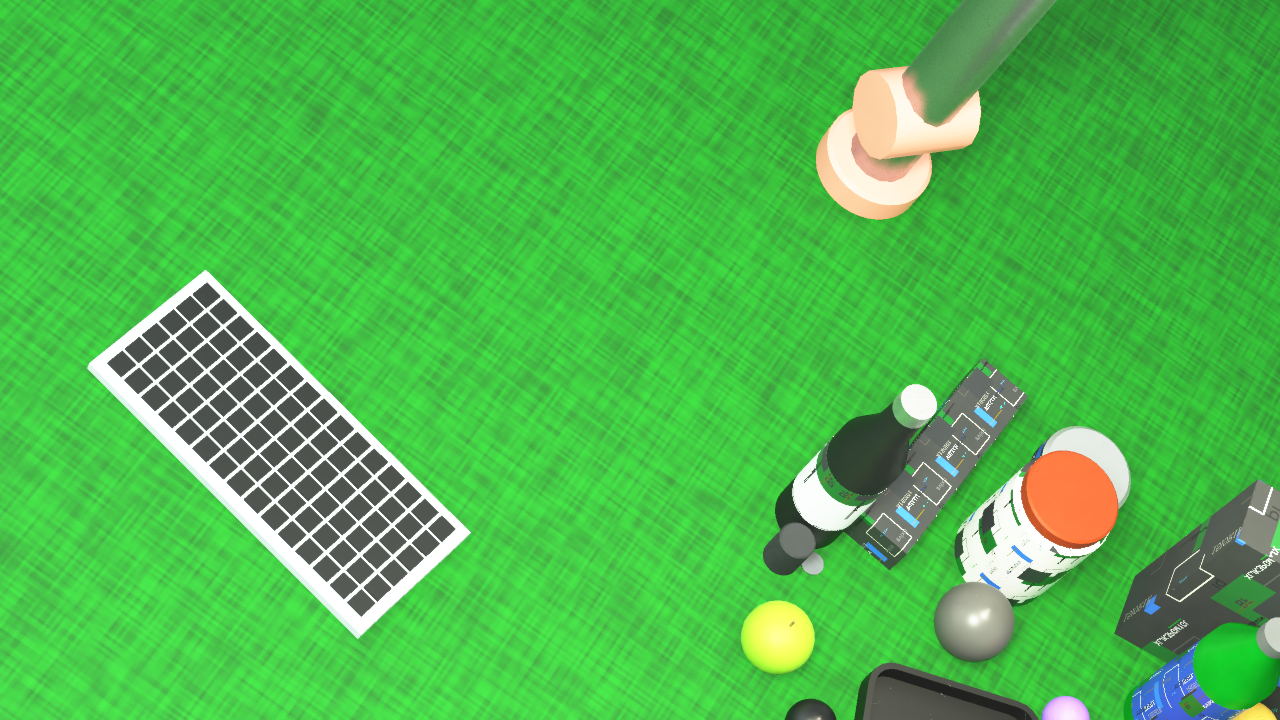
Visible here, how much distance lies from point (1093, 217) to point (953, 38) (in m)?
0.351

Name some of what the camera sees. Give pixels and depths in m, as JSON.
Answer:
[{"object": "bottle", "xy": [854, 467], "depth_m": 2.357}, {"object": "box", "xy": [938, 463], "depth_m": 2.512}]

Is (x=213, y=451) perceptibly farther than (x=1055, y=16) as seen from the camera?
No

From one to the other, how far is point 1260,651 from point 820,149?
606 millimetres

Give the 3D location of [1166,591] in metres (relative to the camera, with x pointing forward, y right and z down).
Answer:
(2.464, 0.436, 0.192)

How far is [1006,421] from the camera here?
2.553 m

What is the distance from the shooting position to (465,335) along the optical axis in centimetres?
246.1

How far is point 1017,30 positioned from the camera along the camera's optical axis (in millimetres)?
2401

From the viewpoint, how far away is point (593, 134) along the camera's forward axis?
258.9cm

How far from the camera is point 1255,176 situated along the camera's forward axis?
9.232 feet

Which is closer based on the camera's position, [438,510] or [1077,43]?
[438,510]

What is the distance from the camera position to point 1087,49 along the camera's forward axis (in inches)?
110.77

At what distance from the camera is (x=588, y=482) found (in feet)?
8.003

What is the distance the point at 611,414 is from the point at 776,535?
17.1 centimetres

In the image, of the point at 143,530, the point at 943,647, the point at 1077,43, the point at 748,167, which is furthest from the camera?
the point at 1077,43

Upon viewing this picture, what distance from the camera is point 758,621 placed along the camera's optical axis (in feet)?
7.819

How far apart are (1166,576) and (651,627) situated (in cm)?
44.0

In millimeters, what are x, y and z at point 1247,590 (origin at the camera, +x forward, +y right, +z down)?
(2411, 492, 187)
